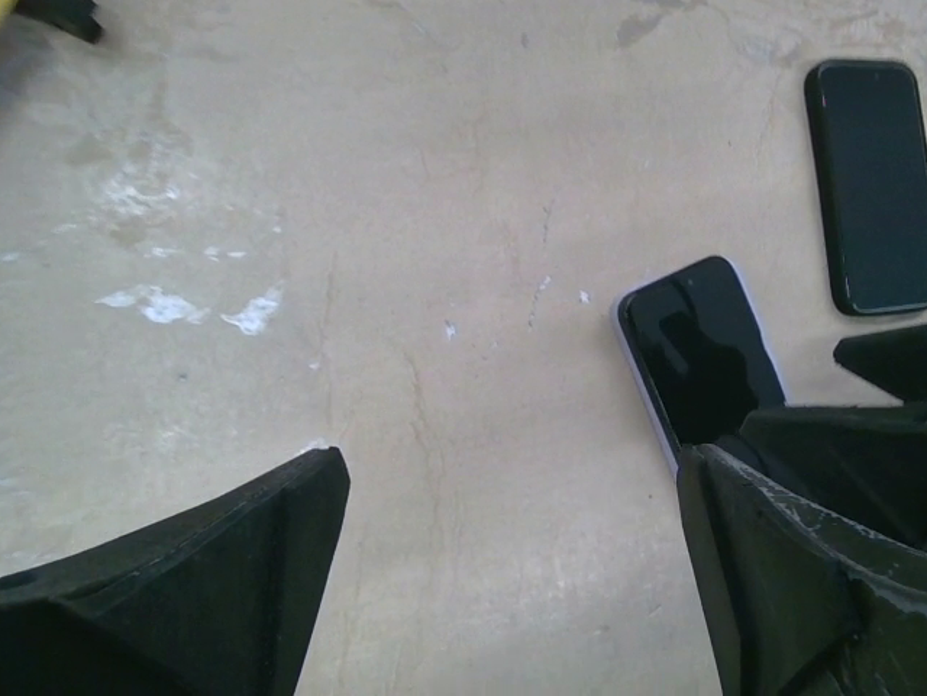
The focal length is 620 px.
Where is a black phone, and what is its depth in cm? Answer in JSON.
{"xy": [863, 100], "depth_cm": 36.3}
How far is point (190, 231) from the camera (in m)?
0.271
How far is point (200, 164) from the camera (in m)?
0.274
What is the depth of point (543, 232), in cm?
31.6
